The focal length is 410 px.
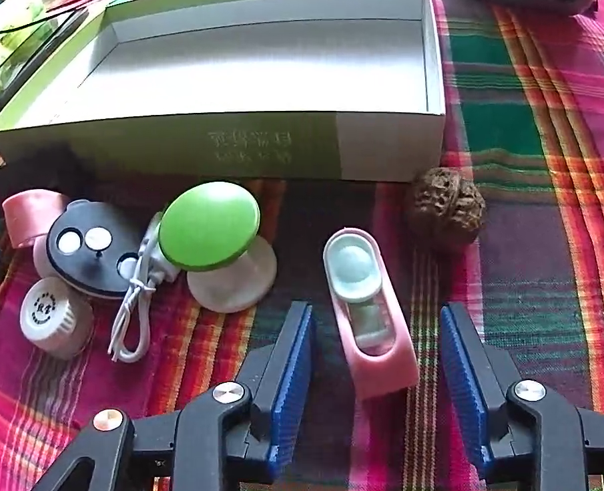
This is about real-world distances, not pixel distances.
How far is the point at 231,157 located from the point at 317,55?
10.2cm

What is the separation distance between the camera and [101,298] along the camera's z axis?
5.96 inches

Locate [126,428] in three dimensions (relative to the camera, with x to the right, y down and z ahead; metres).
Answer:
(-0.036, 0.036, 0.071)

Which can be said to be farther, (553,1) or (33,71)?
(33,71)

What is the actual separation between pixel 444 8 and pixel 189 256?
250 millimetres

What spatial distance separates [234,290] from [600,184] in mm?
157

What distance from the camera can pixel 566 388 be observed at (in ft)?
0.342

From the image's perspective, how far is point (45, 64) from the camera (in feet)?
0.702

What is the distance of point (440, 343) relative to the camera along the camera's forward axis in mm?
122

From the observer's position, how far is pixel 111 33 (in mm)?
268

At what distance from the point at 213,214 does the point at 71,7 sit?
1.619 ft

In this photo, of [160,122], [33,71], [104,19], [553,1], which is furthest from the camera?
[33,71]

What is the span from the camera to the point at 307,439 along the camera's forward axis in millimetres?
113

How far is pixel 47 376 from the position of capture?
13.6 centimetres

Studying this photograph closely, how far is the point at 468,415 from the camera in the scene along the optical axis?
0.255 ft

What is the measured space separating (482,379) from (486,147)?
11.9cm

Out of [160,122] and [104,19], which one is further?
[104,19]

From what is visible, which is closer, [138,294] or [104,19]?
[138,294]

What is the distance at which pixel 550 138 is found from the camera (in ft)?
0.531

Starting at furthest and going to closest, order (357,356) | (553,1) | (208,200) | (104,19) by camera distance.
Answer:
(104,19)
(553,1)
(208,200)
(357,356)

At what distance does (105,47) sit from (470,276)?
299 millimetres

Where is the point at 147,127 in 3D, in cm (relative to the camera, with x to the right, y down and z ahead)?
(-6.5, -4.6, 15.6)

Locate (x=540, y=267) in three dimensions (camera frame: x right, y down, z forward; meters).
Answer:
(0.084, 0.009, 0.129)
